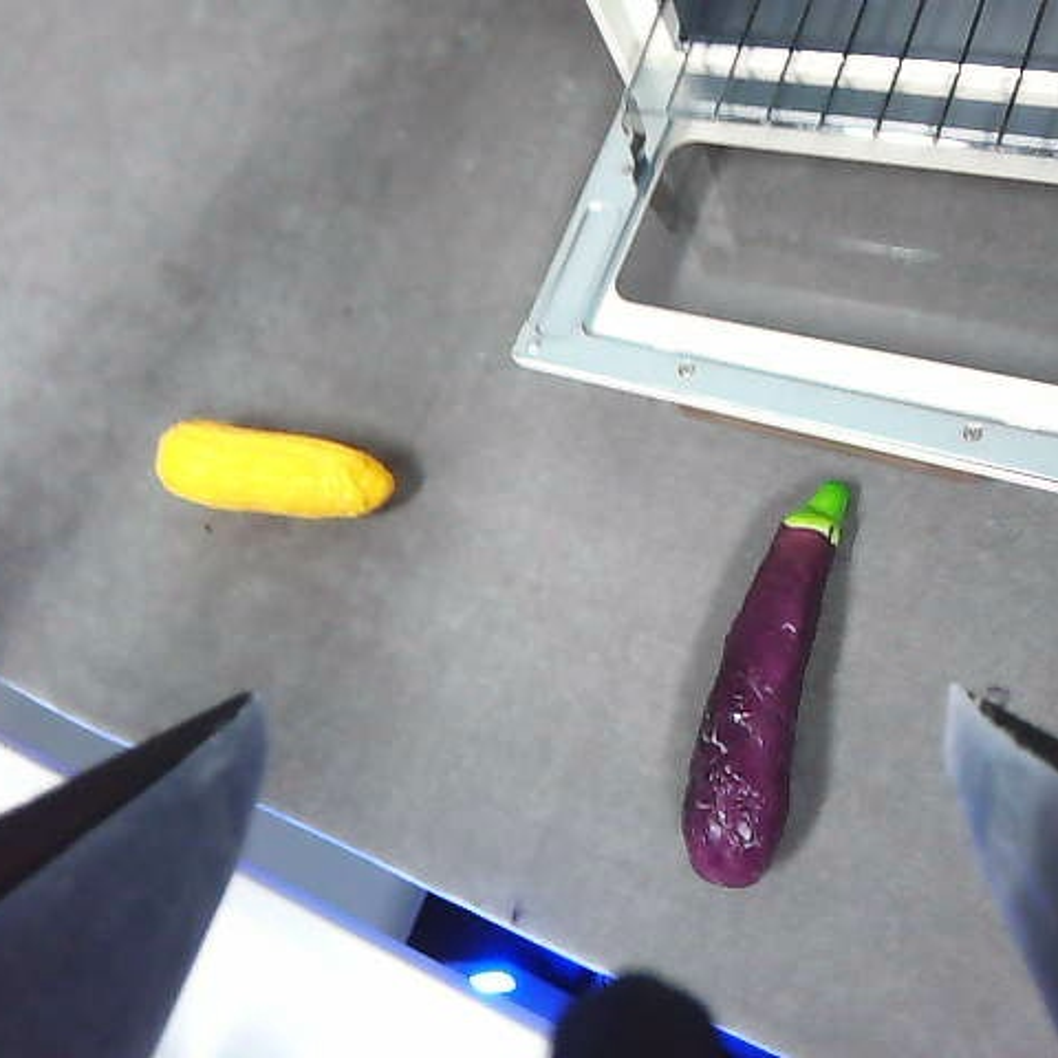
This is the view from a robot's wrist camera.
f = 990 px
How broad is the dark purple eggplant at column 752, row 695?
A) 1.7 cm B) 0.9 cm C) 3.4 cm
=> C
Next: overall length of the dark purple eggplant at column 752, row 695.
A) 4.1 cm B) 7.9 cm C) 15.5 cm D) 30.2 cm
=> C
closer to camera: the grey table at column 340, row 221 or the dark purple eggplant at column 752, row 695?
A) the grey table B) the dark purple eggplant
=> B
